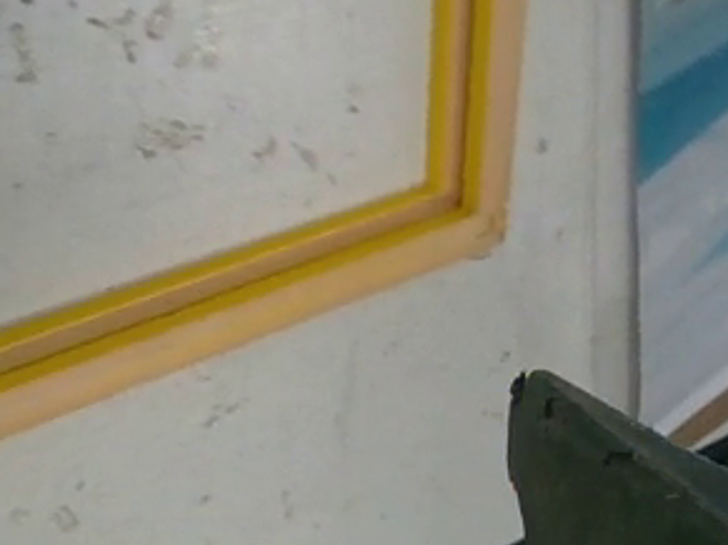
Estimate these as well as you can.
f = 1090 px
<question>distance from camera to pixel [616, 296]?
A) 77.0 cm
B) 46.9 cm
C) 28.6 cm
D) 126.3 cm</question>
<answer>B)</answer>
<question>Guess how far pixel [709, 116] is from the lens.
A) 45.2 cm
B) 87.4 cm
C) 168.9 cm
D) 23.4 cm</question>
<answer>A)</answer>
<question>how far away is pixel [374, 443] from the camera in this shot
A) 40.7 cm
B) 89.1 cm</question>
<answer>A)</answer>
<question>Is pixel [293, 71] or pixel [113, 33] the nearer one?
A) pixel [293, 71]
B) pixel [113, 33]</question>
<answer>B)</answer>
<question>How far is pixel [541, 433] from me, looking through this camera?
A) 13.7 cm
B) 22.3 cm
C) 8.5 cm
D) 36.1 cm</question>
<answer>A)</answer>
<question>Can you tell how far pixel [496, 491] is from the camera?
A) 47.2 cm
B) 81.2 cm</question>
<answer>A)</answer>
